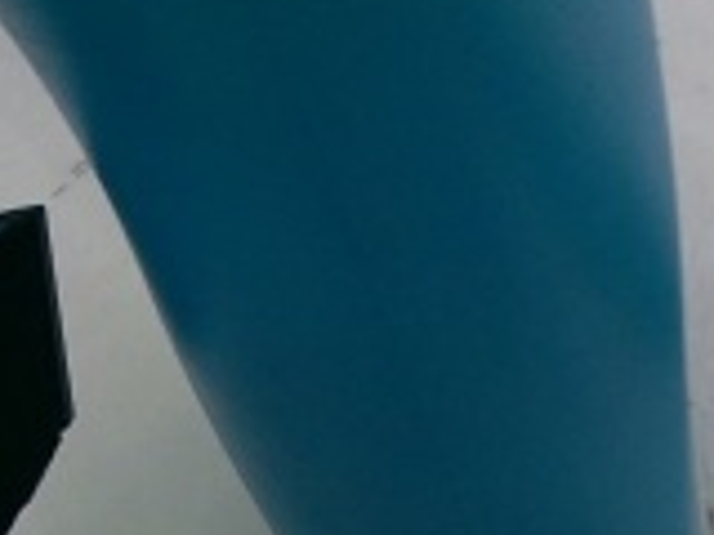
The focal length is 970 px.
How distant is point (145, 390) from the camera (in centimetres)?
20.3

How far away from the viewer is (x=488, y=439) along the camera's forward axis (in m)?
0.076

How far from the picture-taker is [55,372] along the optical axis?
9.6cm

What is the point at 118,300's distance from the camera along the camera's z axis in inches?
8.79

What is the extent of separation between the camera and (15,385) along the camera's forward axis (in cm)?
8.9

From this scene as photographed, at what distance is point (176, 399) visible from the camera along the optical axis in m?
0.199

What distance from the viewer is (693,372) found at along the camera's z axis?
167mm

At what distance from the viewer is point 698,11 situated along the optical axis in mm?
230
